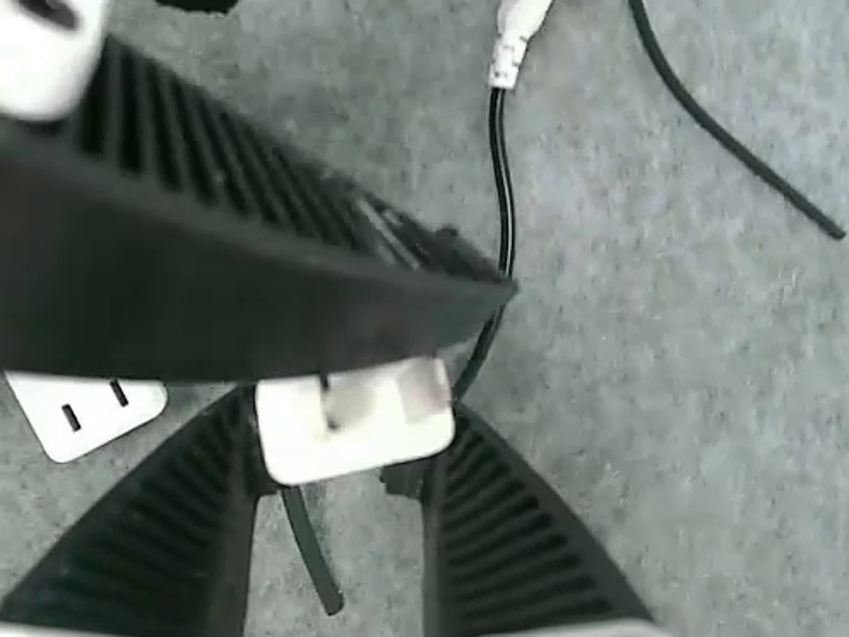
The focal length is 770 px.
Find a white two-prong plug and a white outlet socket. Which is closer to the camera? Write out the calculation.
White two-prong plug: pixel (341, 418), depth: about 10.7 cm
White outlet socket: pixel (83, 415), depth: about 18.4 cm
Comparison: 10.7 < 18.4
Closer: white two-prong plug
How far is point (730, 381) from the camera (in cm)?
26.4
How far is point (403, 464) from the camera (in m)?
0.113
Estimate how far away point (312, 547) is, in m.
0.222
